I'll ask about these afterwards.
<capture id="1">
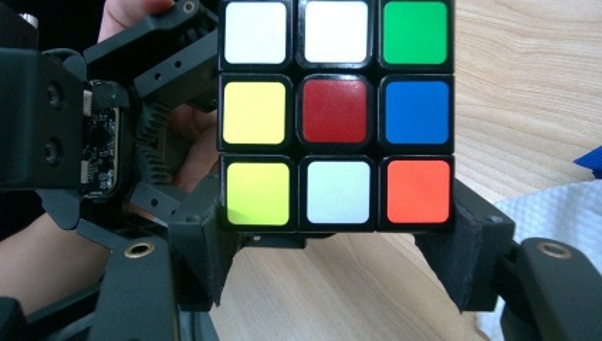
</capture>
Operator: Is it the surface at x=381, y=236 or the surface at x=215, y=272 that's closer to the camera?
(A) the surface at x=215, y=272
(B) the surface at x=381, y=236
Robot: (A)
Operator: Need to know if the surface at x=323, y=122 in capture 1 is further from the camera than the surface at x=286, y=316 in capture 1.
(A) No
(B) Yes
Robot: (A)
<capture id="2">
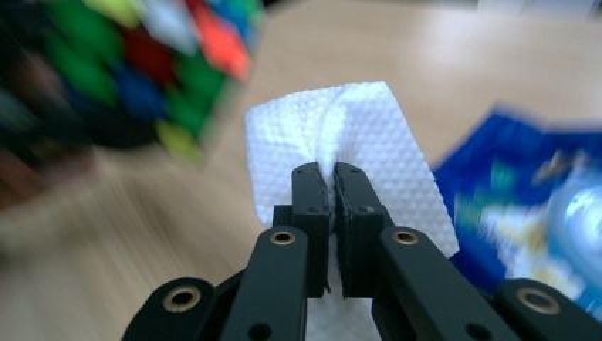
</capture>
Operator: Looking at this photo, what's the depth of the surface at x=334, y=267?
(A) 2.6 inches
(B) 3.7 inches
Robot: (B)
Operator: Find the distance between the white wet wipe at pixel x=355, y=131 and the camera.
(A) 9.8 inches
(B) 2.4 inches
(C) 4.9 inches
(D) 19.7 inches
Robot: (C)
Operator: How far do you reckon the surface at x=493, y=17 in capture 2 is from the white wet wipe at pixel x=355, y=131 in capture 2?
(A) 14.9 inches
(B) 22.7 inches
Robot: (A)
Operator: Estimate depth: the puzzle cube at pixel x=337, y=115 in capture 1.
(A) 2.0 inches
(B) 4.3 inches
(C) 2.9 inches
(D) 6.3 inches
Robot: (C)
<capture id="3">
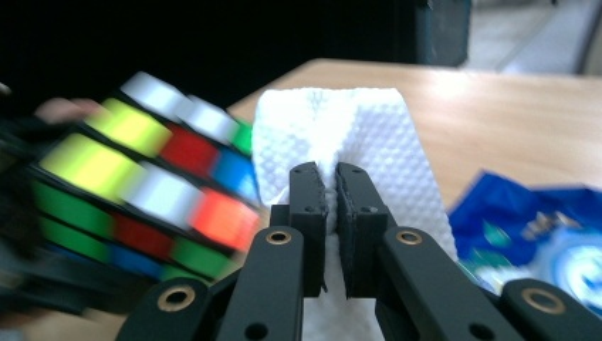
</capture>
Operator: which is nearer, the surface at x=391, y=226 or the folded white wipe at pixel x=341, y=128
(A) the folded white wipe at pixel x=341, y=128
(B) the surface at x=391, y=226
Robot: (B)
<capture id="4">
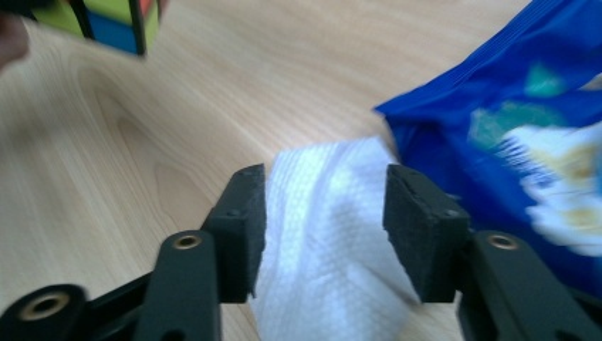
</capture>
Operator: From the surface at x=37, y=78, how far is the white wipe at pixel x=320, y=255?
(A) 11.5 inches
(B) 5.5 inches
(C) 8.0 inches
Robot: (A)
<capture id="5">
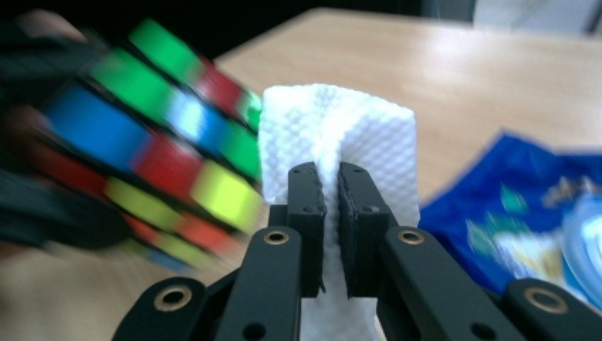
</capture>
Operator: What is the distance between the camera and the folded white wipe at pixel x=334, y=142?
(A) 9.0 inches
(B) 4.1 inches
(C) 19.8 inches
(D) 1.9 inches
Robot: (B)
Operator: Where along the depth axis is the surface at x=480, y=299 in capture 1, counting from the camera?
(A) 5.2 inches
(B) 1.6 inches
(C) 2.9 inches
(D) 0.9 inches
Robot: (C)
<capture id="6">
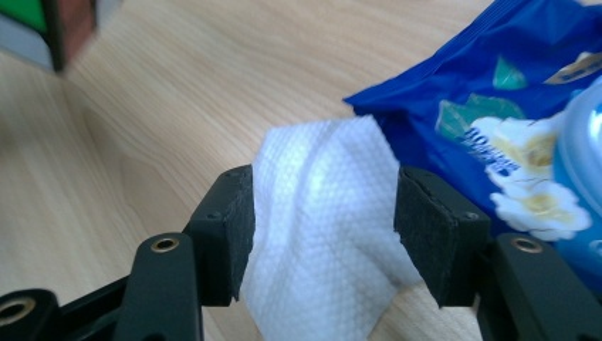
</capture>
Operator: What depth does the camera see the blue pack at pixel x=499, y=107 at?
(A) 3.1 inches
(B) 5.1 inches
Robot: (B)
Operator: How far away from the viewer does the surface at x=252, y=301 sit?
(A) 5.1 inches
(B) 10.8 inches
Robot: (A)
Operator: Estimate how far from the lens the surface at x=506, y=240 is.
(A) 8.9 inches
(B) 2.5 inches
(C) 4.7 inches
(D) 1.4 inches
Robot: (B)
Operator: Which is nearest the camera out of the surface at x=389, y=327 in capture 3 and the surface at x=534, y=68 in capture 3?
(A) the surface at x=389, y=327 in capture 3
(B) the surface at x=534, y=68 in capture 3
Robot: (A)
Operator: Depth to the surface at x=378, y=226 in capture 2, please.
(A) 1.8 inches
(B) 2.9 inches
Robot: (B)
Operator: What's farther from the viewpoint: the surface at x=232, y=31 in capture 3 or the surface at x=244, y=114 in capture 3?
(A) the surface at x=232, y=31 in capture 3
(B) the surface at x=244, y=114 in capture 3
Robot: (A)
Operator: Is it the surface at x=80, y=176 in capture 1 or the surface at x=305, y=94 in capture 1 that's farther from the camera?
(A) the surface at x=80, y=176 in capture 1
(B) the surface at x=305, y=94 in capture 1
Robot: (A)
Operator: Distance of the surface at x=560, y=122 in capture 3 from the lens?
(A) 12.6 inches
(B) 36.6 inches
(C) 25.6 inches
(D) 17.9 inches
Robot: (A)
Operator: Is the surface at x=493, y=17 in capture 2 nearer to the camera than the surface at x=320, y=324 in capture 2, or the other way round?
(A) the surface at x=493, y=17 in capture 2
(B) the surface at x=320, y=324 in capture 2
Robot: (B)
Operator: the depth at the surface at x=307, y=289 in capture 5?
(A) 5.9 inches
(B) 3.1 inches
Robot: (B)
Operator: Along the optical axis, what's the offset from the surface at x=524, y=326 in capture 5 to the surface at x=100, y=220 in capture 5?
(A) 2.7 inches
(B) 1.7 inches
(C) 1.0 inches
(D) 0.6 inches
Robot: (B)
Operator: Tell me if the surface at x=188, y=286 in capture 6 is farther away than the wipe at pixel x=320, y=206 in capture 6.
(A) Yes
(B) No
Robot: (B)
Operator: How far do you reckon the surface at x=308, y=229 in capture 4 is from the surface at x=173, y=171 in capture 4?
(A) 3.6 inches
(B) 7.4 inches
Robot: (A)
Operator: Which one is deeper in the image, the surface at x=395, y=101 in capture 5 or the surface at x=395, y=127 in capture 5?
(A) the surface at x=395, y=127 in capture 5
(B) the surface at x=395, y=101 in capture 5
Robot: (B)
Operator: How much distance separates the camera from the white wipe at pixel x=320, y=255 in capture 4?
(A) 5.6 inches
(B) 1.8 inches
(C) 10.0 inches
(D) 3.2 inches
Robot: (A)
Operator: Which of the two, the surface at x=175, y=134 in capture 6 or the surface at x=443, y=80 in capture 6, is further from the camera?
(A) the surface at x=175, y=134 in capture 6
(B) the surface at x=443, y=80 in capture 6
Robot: (A)
